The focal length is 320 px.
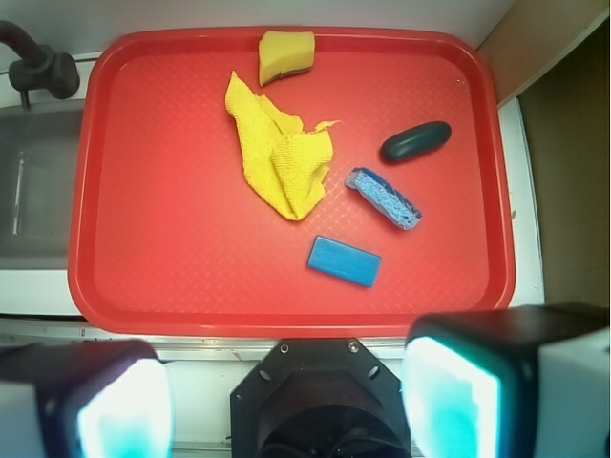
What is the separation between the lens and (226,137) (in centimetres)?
30.7

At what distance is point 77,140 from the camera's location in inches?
12.08

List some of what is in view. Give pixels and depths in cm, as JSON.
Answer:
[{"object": "grey sink", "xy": [38, 191], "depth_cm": 30.2}, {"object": "dark faucet", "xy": [38, 68], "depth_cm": 27.3}, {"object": "yellow sponge", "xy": [284, 55], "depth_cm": 29.8}]

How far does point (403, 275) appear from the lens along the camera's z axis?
0.966ft

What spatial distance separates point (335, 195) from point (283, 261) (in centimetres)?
8.1

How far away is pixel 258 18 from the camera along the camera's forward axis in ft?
0.995

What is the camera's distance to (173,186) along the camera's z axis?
30.2cm

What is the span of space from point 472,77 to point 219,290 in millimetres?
334

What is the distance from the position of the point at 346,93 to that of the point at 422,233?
0.519 feet

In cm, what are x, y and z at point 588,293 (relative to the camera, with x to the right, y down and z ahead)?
(26.5, 5.3, 25.3)

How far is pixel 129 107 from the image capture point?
31.0 centimetres

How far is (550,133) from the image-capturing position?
0.286 meters

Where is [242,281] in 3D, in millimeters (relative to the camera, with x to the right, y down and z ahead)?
(-45, 44, 293)

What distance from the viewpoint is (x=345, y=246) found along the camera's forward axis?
0.287 meters

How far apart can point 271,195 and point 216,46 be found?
16.8 cm
